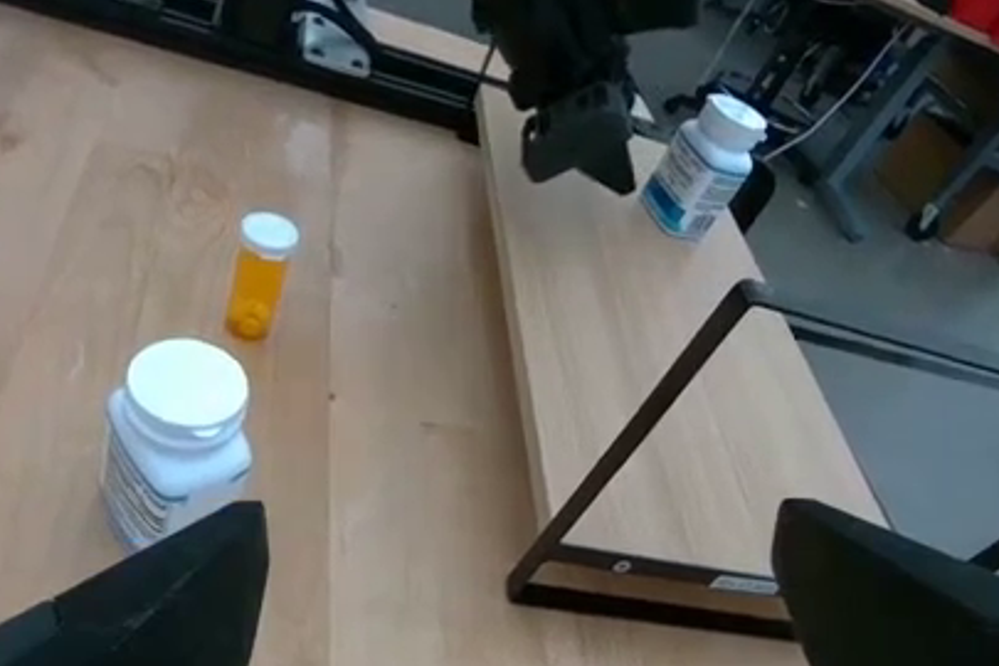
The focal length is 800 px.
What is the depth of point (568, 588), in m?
0.348
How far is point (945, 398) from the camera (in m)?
2.412
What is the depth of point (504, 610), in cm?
34.4
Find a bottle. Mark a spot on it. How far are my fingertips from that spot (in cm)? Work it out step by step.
Where the fingertips would meet: at (519, 529), depth ~ 10.9 cm
Bottle: at (699, 166), depth ~ 51.5 cm
Ahead = object depth - fingertip depth = 51.5 - 10.9 = 40.6 cm
Right of the fingertips ~ 15.6 cm
Down from the fingertips ~ -16.6 cm
Straight-line distance = sqrt(ahead**2 + right**2 + down**2) = sqrt(40.6**2 + 15.6**2 + (-16.6)**2) = 46.6 cm
